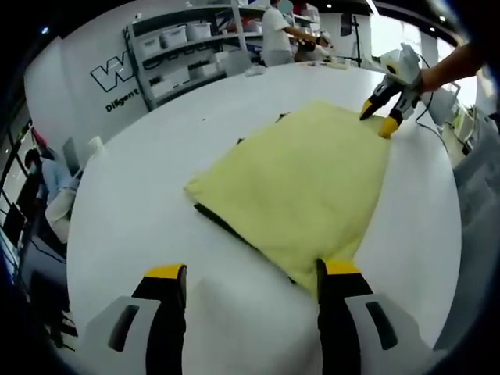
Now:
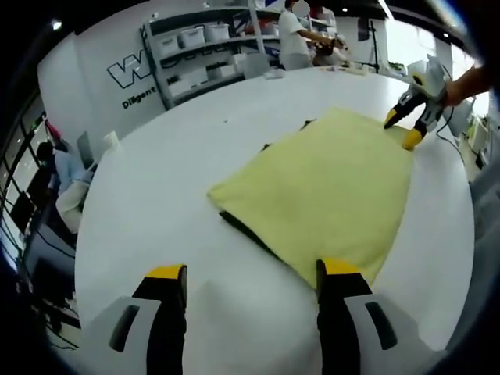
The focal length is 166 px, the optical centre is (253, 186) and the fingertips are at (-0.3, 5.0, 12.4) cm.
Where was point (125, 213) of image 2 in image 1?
[111, 214]
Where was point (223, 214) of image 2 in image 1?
[198, 206]
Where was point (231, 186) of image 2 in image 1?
[206, 179]
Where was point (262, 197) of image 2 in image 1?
[234, 188]
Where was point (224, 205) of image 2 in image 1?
[199, 197]
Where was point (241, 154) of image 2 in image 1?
[217, 149]
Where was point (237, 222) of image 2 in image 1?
[211, 214]
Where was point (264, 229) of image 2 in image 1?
[237, 219]
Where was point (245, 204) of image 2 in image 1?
[220, 196]
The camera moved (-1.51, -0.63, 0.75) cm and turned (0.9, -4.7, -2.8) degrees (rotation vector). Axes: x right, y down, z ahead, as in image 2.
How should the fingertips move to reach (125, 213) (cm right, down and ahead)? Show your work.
Match in image 1: (111, 214)
Lens distortion: too large to triangulate
Depth by eye: about 22.3 cm
Right of the camera: about -22.2 cm
Down from the camera: about 4.7 cm
From the fingertips = (right, down, depth) - fingertips = (-22.2, 4.7, 22.3) - (-0.3, 5.0, 12.4) = (-21.9, -0.3, 9.9) cm
Between the fingers? no
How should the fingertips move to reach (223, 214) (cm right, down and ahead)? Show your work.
Match in image 1: (198, 206)
Lens distortion: too large to triangulate
Depth by eye: about 18.0 cm
Right of the camera = (x - centre x) * depth / focal length = (223 - 253) * 18.0 / 166 = -3.3 cm
Down from the camera = (y - centre y) * depth / focal length = (214 - 186) * 18.0 / 166 = 3.0 cm
From the fingertips = (right, down, depth) - fingertips = (-3.3, 3.0, 18.0) - (-0.3, 5.0, 12.4) = (-3.0, -2.0, 5.6) cm
Between the fingers? no
